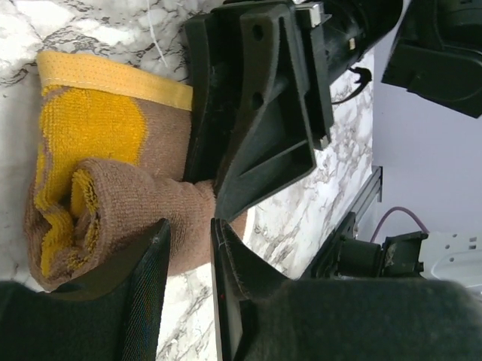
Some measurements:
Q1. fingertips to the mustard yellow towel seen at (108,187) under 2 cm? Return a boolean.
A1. False

